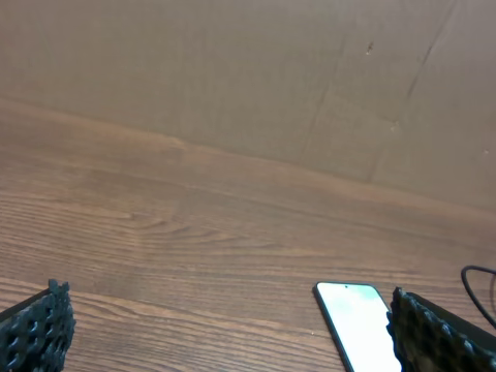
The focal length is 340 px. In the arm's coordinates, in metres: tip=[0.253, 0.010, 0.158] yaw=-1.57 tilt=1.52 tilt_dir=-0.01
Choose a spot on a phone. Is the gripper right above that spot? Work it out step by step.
Phone: pixel (353, 308)
Spot straight below the gripper: below the image
Error right in the image ≈ 0.166 m
Error up in the image ≈ 0.168 m
Image right, in the arm's axes = (cos(yaw), sin(yaw)) = (cos(-1.57), sin(-1.57)) = (0.001, -1.000)
Image up, in the arm's axes = (-sin(yaw), cos(yaw)) = (1.000, 0.001)
Move = error right * image right + error up * image up = 0.166 * (0.001, -1.000) + 0.168 * (1.000, 0.001) = (0.168, -0.166) m
Target = tip + move = (0.253, 0.010) + (0.168, -0.166) = (0.421, -0.156) m
Length of the move = sqrt(0.168^2 + (-0.166)^2) = 0.236 m
Lined up (within 0.02 m)? 0.236 >= 0.02, so no
